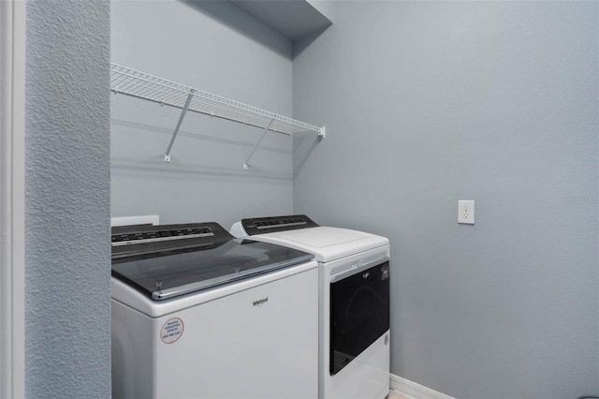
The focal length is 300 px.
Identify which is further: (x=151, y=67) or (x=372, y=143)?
(x=372, y=143)

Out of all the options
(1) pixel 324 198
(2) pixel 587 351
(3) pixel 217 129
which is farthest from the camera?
(1) pixel 324 198

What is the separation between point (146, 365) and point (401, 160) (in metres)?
1.61

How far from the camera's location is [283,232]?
1.70 meters

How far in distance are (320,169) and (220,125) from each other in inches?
30.4

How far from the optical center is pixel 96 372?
1.62 feet

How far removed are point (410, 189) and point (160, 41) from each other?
1.61 meters

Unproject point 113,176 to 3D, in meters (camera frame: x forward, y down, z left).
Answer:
(1.39, -0.11, 0.87)

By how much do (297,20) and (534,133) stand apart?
1629 mm

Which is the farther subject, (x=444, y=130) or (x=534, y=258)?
(x=444, y=130)

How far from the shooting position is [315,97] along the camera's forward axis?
2219mm

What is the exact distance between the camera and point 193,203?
5.65 feet

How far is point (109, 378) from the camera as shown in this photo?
0.52 m

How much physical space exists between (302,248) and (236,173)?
86 centimetres

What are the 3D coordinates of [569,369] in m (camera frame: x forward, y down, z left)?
(1.35, 0.77, -1.22)

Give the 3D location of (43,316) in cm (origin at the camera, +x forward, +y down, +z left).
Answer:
(43, 17, 37)

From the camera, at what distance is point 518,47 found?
4.73ft

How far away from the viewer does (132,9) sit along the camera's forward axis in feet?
4.70

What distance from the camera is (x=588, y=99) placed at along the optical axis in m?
1.29

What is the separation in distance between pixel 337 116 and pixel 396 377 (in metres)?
1.74

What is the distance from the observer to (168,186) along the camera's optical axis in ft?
5.27

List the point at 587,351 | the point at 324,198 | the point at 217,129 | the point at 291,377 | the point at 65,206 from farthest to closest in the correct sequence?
1. the point at 324,198
2. the point at 217,129
3. the point at 587,351
4. the point at 291,377
5. the point at 65,206

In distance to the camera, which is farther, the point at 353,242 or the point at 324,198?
the point at 324,198
